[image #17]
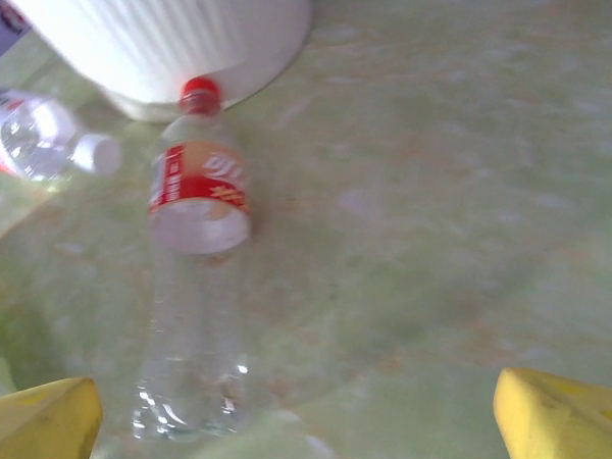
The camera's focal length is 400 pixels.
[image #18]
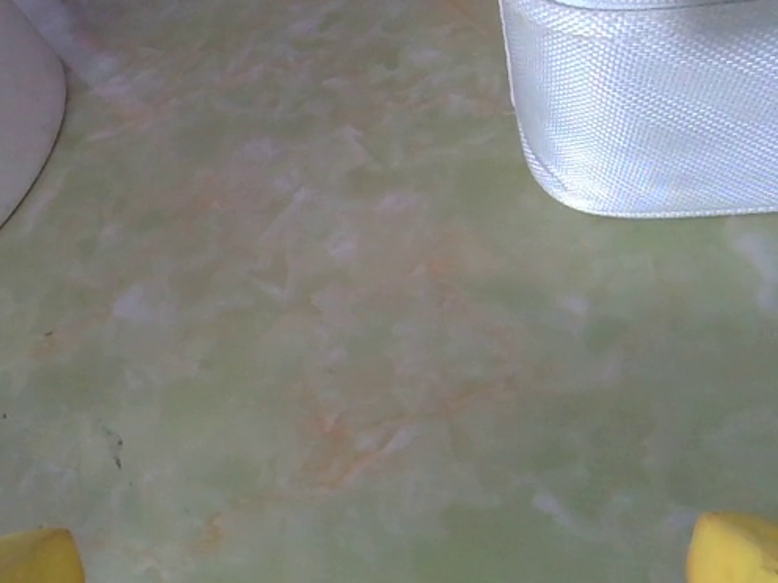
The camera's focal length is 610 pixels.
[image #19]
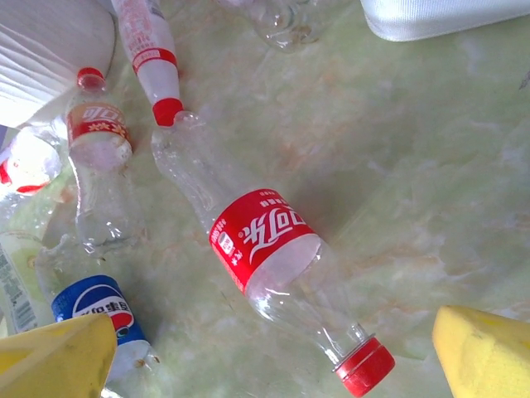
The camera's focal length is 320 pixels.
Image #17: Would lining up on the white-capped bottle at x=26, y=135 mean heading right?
no
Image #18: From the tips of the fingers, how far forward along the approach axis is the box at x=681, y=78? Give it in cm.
8.9 centimetres or so.
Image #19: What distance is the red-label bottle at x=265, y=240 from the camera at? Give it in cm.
Its depth is about 19.3 centimetres.
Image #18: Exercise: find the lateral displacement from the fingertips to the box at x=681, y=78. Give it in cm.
For the box at x=681, y=78: 7.4 centimetres right.
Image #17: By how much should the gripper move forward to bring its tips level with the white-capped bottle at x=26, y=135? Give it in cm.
23.8 centimetres from the fingertips.
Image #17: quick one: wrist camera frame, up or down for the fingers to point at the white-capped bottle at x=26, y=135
The gripper should go up.
